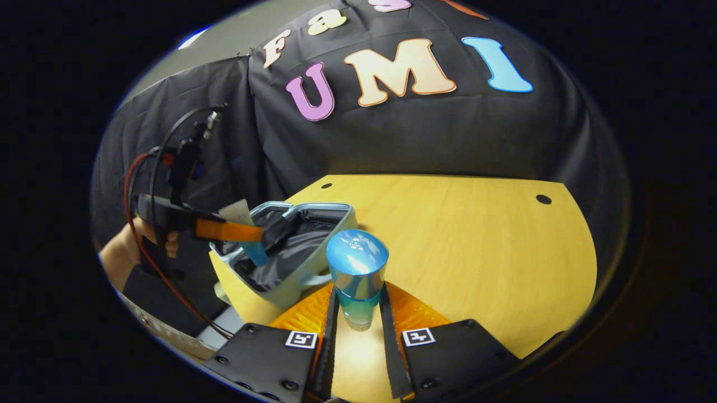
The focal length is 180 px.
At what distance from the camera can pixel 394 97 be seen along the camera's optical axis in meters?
0.56

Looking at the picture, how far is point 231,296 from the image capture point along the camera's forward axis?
329 millimetres

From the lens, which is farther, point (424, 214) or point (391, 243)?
point (424, 214)

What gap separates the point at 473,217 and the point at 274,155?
3.693 feet

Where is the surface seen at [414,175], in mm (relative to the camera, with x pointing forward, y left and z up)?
(726, -237, 150)

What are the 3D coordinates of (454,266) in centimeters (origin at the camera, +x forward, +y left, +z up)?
(30.2, -18.9, -13.4)

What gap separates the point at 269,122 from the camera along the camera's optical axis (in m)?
0.92

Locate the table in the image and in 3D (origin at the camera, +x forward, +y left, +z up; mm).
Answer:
(476, 246), at (322, -257, -99)

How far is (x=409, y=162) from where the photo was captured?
704mm

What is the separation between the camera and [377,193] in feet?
2.18

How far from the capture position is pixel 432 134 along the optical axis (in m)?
0.58

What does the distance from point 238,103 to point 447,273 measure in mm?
1430

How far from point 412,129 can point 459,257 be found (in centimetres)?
54.0

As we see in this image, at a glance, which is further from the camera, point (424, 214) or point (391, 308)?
point (424, 214)

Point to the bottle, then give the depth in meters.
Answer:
[357, 274], 0.084 meters

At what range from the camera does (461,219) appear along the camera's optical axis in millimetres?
412

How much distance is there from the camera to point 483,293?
22.4 cm

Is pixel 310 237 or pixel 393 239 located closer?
pixel 393 239

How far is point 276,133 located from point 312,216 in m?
0.77

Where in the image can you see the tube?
[256,254]

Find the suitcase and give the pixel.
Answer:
(302, 263)
